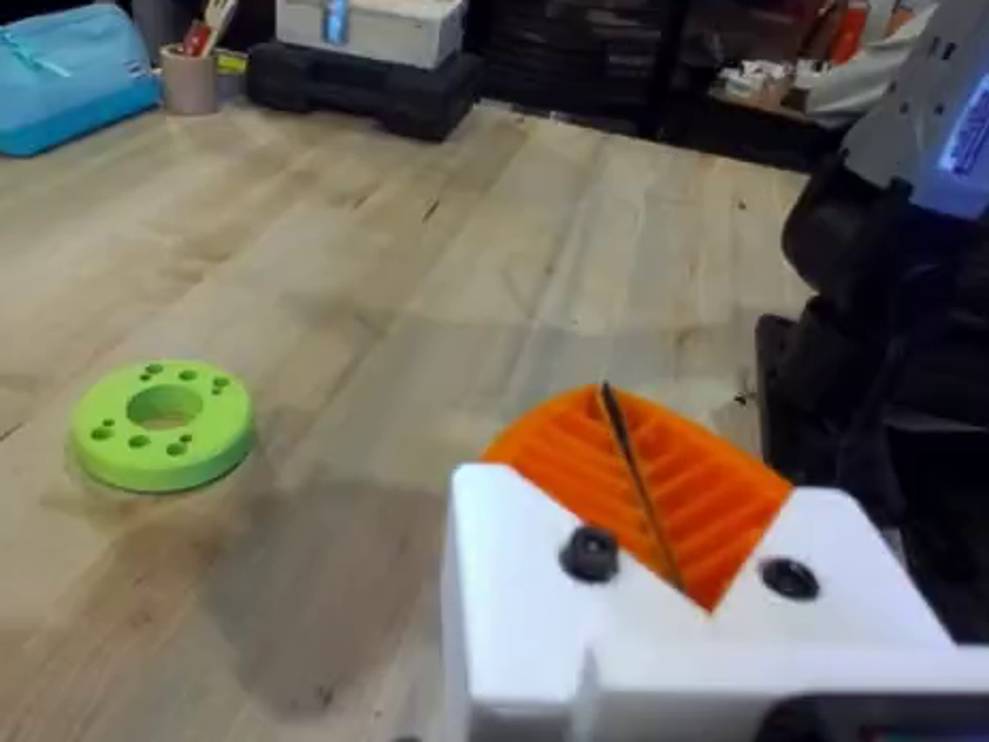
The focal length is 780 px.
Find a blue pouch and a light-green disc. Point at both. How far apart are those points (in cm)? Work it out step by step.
Blue pouch: pixel (41, 79), depth ≈ 68.7 cm
Light-green disc: pixel (163, 433), depth ≈ 38.6 cm
Gap across the image ≈ 35.3 cm
Depth gap = 68.7 − 38.6 = 30.1 cm
Total distance = √(gap across the image² + depth gap²) = √(35.3² + 30.1²) = 46.4 cm
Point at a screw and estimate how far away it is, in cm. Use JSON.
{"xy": [585, 570], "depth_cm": 11.2}
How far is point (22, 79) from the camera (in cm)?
67.3
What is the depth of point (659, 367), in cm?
52.7
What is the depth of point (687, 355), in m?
0.544
